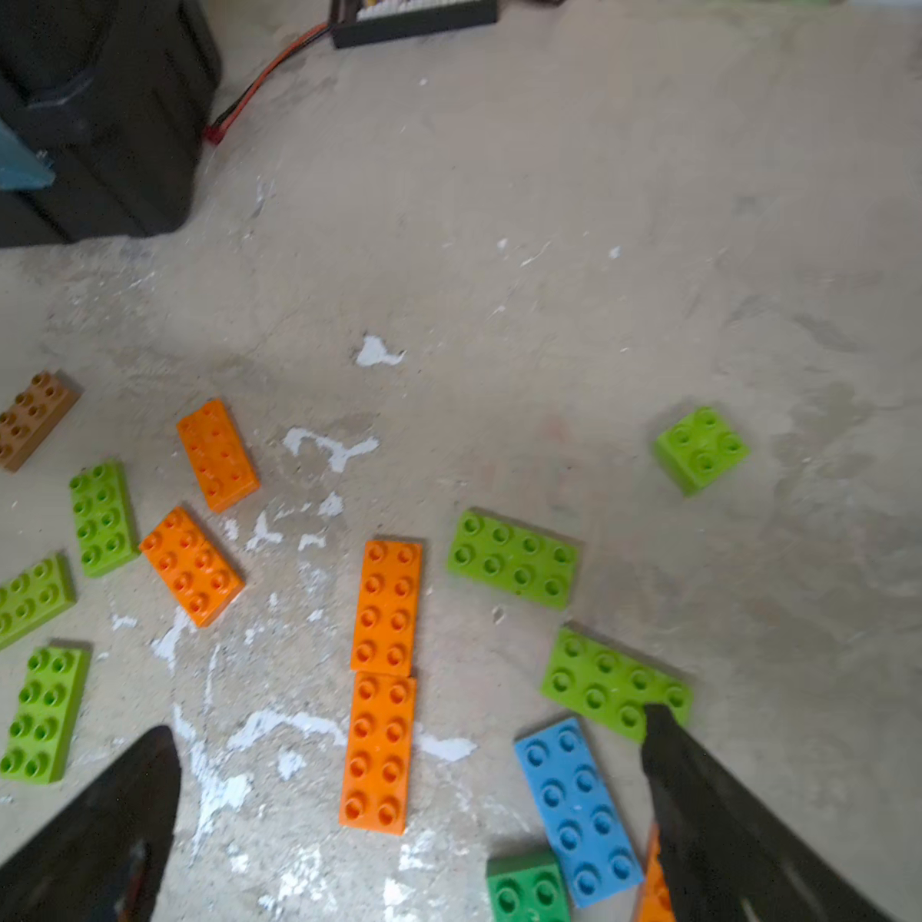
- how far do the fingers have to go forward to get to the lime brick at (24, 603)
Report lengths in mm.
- 177 millimeters along the approach axis.
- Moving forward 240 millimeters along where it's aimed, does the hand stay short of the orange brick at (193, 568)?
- No.
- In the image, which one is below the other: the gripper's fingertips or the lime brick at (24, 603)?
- In the image, the gripper's fingertips are below the lime brick at (24, 603).
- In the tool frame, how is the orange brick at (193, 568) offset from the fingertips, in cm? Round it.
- Go 13 centimeters left, 10 centimeters down and 18 centimeters forward.
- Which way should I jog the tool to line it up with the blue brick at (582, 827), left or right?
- From what I can see, right.
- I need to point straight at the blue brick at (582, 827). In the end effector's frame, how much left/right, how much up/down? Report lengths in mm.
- The alignment correction needed for the blue brick at (582, 827) in the gripper's own frame is 77 millimeters right and 152 millimeters down.
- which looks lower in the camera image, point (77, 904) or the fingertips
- Point (77, 904) is lower in the camera image.
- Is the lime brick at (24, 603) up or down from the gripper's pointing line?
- In the gripper's own frame, the vertical direction toward the lime brick at (24, 603) is down.
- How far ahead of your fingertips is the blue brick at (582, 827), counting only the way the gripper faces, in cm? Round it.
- Looks like 8 centimeters.
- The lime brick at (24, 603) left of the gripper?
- Yes.
